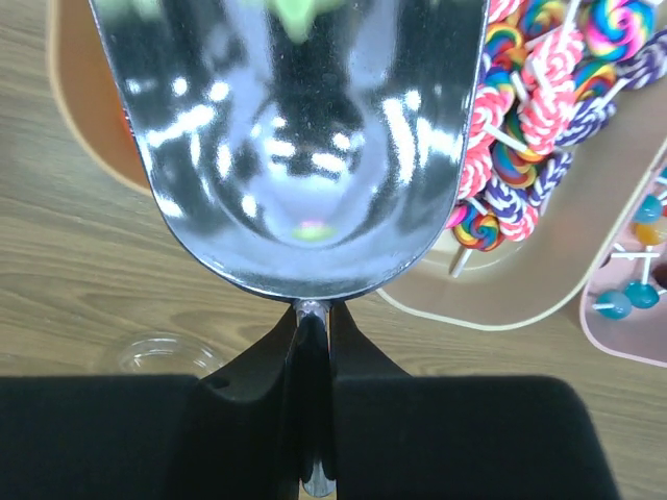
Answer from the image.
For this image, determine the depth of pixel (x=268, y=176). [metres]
0.085
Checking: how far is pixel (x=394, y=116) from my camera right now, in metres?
0.083
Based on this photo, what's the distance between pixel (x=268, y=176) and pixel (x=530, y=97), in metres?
0.121
